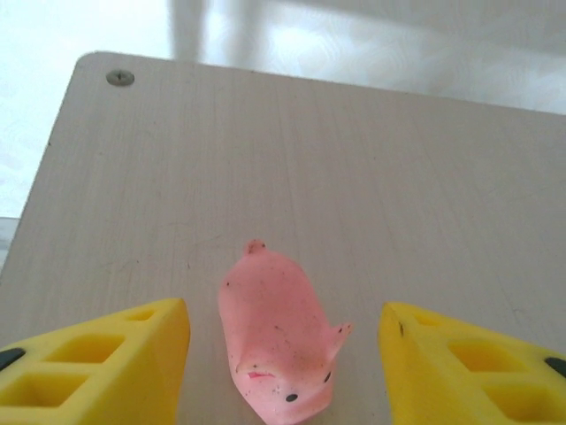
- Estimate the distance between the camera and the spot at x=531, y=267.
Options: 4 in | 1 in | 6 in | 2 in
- 6 in
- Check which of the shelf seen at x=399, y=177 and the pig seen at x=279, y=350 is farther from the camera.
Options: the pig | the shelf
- the shelf
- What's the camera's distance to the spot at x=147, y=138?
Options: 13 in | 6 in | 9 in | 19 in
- 6 in
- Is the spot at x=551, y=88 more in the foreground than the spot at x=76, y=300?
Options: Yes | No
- No
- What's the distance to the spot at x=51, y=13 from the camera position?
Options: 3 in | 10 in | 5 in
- 10 in
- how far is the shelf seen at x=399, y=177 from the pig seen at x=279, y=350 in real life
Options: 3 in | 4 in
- 4 in
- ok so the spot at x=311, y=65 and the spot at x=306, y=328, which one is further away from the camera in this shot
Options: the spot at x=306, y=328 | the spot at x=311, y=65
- the spot at x=311, y=65
